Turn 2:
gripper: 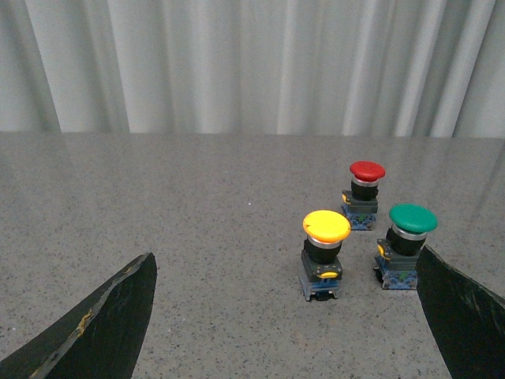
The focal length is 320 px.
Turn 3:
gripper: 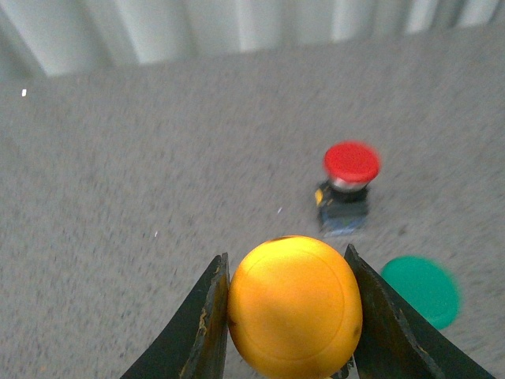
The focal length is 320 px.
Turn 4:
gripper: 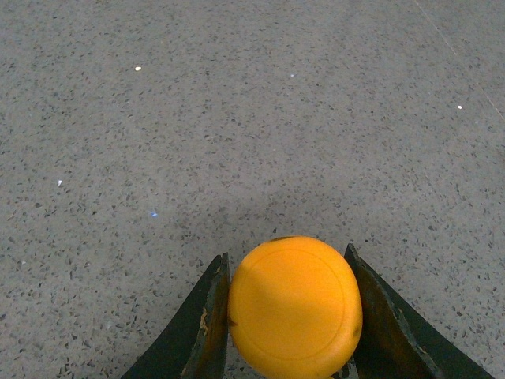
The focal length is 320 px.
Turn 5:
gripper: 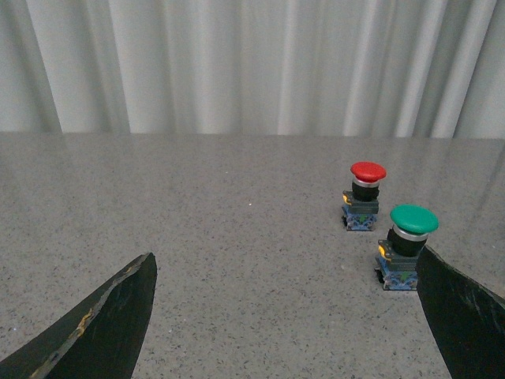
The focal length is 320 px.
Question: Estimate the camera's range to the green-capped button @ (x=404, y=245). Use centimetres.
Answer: approximately 27.2 cm

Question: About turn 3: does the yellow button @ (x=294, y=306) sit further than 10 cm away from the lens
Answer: no

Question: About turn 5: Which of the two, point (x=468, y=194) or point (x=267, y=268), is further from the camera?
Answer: point (x=468, y=194)

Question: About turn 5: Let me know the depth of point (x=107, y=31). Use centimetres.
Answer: approximately 60.6 cm

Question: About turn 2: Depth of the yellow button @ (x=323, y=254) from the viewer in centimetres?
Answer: approximately 26.2 cm

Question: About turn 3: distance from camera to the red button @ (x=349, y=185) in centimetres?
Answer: approximately 21.6 cm

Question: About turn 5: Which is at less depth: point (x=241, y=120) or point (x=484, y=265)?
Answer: point (x=484, y=265)

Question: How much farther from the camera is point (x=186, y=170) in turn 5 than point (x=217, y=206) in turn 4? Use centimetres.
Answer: 33.3 cm

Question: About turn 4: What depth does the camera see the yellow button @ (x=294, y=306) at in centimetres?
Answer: approximately 8.0 cm

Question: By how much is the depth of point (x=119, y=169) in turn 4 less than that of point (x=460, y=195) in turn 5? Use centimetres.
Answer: 26.4 cm

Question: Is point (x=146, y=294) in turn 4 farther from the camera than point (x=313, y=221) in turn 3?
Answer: no

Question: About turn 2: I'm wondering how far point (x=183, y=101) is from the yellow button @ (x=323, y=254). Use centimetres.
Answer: approximately 52.3 cm

